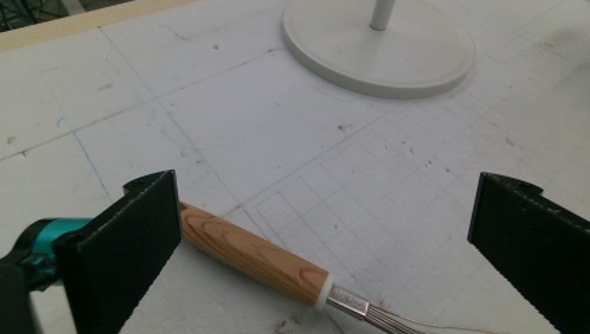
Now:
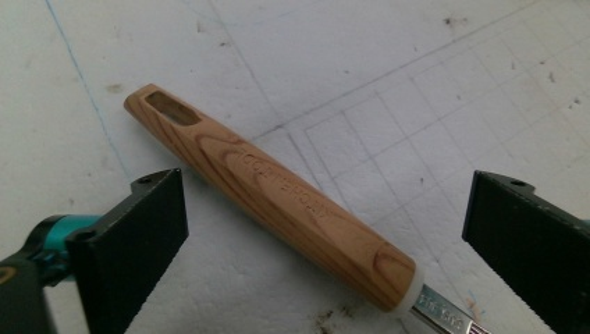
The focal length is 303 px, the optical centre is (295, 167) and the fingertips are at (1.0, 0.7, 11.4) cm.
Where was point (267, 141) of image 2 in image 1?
[231, 216]
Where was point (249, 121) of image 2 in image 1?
[219, 206]
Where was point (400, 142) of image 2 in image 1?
[318, 205]
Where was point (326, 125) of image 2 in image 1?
[269, 201]
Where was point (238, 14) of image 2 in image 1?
[207, 143]
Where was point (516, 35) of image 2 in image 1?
[385, 129]
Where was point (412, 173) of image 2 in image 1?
[329, 222]
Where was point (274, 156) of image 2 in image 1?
[236, 224]
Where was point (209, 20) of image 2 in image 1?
[188, 149]
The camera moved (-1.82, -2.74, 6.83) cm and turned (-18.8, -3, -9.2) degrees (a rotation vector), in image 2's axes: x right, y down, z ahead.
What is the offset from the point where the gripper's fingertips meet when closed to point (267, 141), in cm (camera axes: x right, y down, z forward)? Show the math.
In image 1: (231, 216)
Lens distortion: small
Corrected for the turn = (231, 216) rotated by (18.8, 3, 9.2) degrees = (248, 106)
Disparity in y = 106 - 141 = -35 px
Pixels from centre = 106 - 167 = -61 px
Depth = (focal length × move down - pixels from centre × move ahead) / disparity = (303 × (-2.74) - (-61) × 6.83) / (-35) = (-830.22 - (-416.63)) / (-35) = -413.59 / (-35) = 11.8 cm
Right of the camera = (x - centre x) × depth / focal length = (267 - 295) × 11.8 / 303 = -1.1 cm
Down from the camera = (y - centre y) × depth / focal length = (141 - 167) × 11.8 / 303 = -1.0 cm
From the fingertips = (right, down, depth) - fingertips = (-1.1, -1.0, 11.8) - (1.0, 0.7, 11.4) = (-2.1, -1.7, 0.4) cm
Between the fingers? maybe
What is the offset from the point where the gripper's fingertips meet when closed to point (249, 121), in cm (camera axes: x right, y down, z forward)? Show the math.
In image 1: (219, 206)
Lens distortion: small
Corrected for the turn = (219, 206) rotated by (18.8, 3, 9.2) degrees = (237, 94)
Disparity in y = 94 - 121 = -27 px
Pixels from centre = 94 - 167 = -73 px
Depth = (focal length × move down - pixels from centre × move ahead) / disparity = (303 × (-2.74) - (-73) × 6.83) / (-27) = (-830.22 - (-498.59)) / (-27) = -331.63 / (-27) = 12.3 cm
Right of the camera = (x - centre x) × depth / focal length = (249 - 295) × 12.3 / 303 = -1.9 cm
Down from the camera = (y - centre y) × depth / focal length = (121 - 167) × 12.3 / 303 = -1.9 cm
From the fingertips = (right, down, depth) - fingertips = (-1.9, -1.9, 12.3) - (1.0, 0.7, 11.4) = (-2.9, -2.6, 0.9) cm
Between the fingers? no
